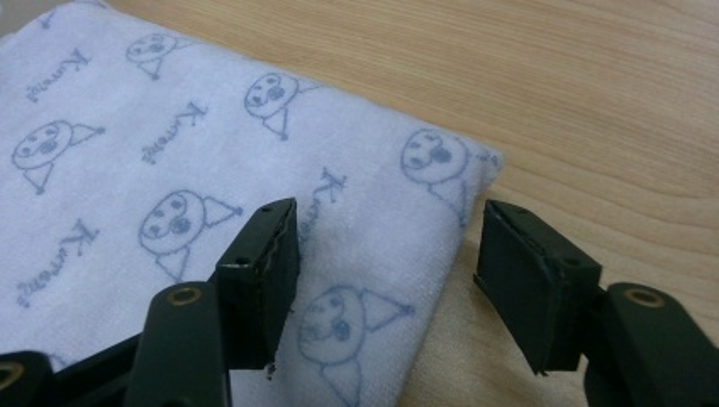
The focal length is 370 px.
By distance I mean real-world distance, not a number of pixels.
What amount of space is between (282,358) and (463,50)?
139 mm

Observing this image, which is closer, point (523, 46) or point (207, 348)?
point (207, 348)

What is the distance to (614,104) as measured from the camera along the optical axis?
0.443 ft

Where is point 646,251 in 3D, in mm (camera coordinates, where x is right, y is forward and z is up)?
(87, 110, -15)

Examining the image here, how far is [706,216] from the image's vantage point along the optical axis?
113 millimetres

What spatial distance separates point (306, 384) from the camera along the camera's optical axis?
73 millimetres

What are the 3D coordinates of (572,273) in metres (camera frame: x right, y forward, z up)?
(0.037, 0.063, -0.012)

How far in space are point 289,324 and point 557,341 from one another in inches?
2.05

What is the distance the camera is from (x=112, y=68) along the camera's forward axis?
0.447 ft

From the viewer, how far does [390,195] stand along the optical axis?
97mm

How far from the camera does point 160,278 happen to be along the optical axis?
0.316 ft

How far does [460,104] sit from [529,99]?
1.03 inches

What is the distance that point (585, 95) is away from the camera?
5.44 inches

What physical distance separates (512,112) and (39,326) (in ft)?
0.53

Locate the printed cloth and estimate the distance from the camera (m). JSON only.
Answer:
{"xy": [170, 170], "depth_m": 0.112}

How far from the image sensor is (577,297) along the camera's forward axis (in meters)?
0.06

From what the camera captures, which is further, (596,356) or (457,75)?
(457,75)

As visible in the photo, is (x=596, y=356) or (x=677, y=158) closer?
(x=596, y=356)
